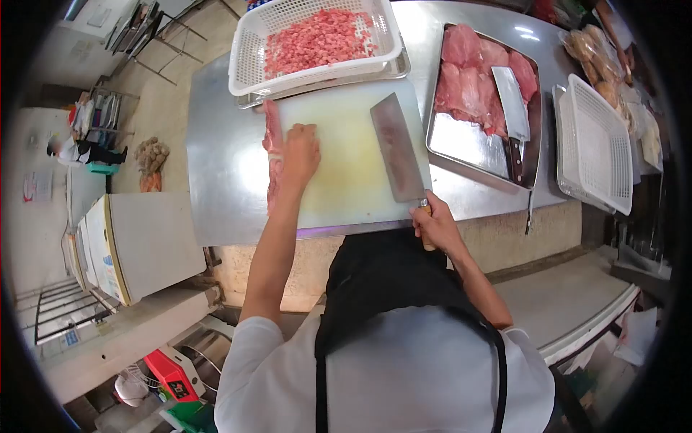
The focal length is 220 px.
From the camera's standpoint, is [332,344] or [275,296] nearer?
[332,344]

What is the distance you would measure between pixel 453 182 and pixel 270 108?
1.620 feet

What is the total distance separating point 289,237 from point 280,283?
0.092 metres

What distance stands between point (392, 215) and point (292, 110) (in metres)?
0.366

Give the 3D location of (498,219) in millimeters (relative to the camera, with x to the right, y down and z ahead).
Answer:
(1063, 67, 1195)

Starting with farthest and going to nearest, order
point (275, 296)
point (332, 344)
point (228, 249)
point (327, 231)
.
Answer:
point (228, 249) → point (327, 231) → point (275, 296) → point (332, 344)

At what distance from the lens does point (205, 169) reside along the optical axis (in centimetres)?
63.9

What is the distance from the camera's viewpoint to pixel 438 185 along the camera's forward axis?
49.4 cm

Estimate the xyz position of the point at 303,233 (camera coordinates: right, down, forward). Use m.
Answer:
(-0.091, 0.063, 0.576)

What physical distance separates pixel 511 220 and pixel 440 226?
4.190 feet

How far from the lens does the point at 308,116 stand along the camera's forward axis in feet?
1.706

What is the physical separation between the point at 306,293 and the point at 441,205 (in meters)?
1.356

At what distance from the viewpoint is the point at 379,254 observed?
1.610 ft

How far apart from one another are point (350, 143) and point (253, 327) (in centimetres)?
42.0

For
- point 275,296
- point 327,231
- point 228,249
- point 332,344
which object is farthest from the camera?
point 228,249

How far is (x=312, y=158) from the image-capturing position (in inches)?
17.73

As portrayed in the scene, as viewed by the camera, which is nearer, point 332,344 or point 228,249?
point 332,344

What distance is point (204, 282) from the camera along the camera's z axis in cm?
166.7

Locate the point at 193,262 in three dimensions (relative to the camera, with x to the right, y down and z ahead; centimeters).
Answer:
(-114.7, 41.9, 144.8)

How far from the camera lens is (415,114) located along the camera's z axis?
456 mm

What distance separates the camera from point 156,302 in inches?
41.53

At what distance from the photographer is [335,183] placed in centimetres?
51.5
